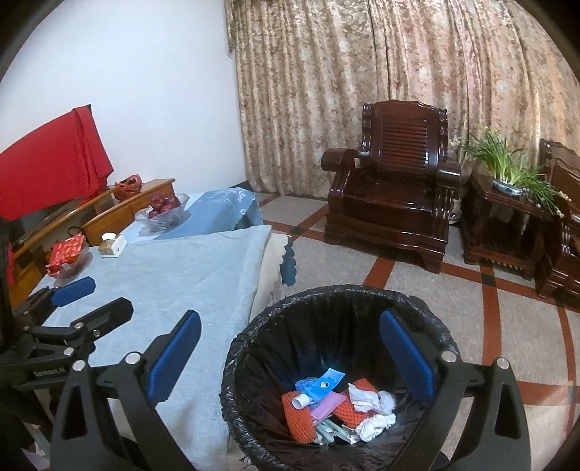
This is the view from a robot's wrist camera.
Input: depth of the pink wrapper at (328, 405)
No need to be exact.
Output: 36 cm
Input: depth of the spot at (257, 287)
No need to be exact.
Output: 47 cm
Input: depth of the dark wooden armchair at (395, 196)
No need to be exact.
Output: 127 cm
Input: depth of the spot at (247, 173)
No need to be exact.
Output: 276 cm
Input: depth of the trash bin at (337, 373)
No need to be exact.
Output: 44 cm
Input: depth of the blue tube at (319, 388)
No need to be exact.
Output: 41 cm
